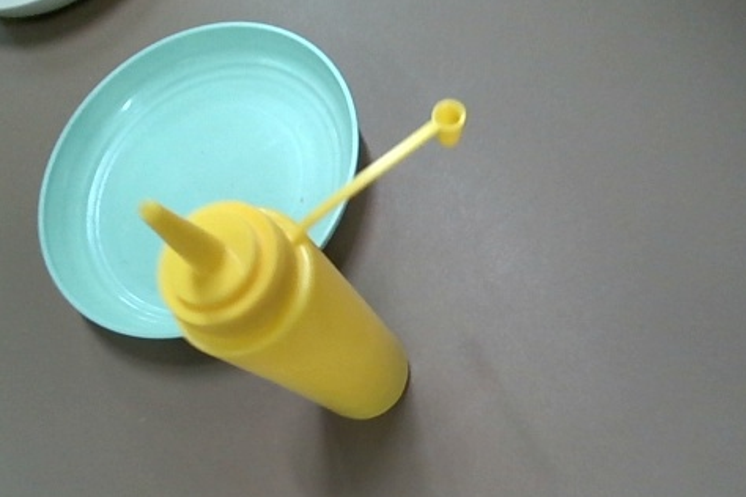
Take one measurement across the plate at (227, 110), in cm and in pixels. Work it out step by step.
Actual size ≈ 19.7 cm
Opposite edges: (57, 284), (316, 47)
Size in the image = √((316 − 57)² + (284 − 47)²) = 351 px
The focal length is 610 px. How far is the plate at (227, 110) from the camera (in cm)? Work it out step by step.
Depth = focal length × actual size ÷ size in the image = 610 × 19.7 ÷ 351 = 34.2 cm
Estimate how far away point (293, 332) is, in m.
0.18
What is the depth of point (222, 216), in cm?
17.0
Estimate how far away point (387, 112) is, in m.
0.35
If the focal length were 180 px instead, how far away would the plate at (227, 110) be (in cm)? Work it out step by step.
Depth = focal length × actual size ÷ size in the image = 180 × 19.7 ÷ 351 = 10.1 cm
